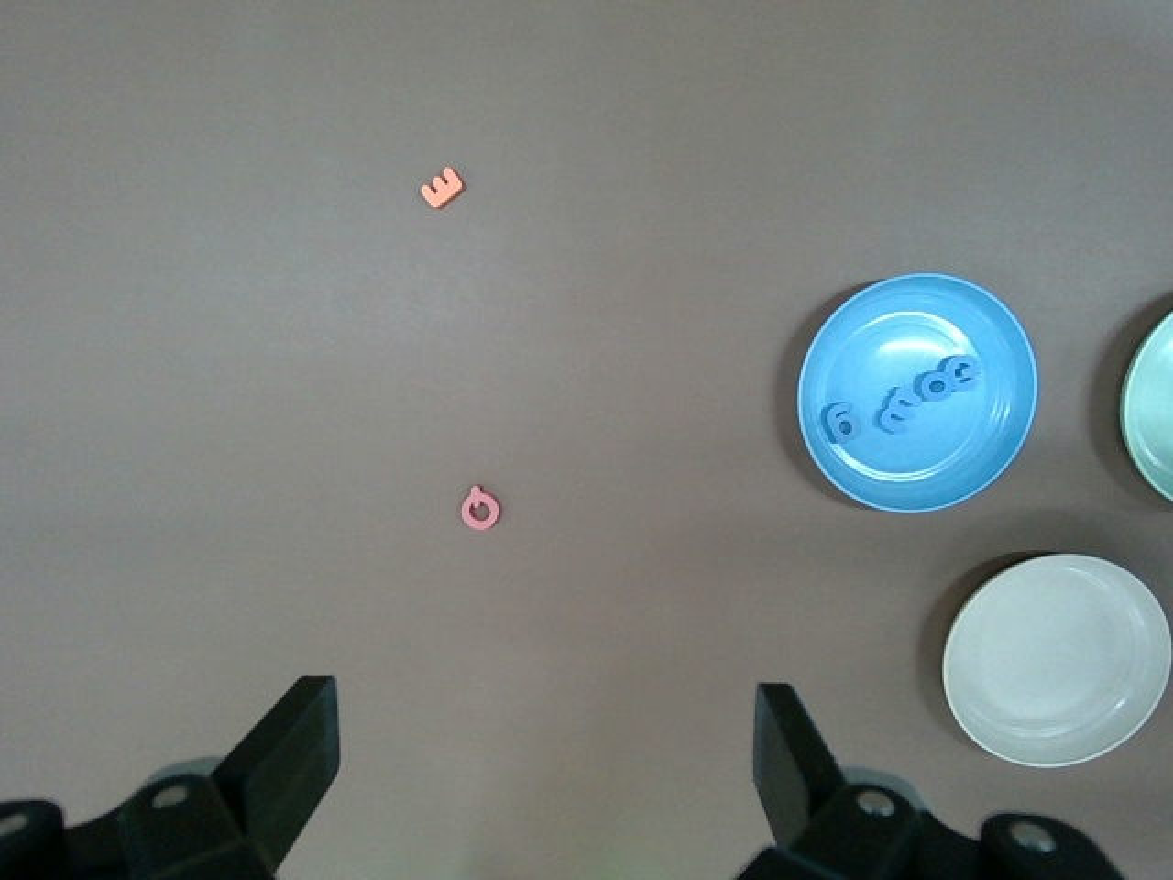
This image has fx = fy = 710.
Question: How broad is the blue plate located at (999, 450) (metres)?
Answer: It measures about 0.198 metres.

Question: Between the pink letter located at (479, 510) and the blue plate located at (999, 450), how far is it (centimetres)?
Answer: Approximately 44.5 centimetres.

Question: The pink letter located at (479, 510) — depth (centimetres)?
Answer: I'd estimate 62.2 centimetres.

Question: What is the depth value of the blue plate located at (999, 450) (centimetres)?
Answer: It's about 59.2 centimetres away.

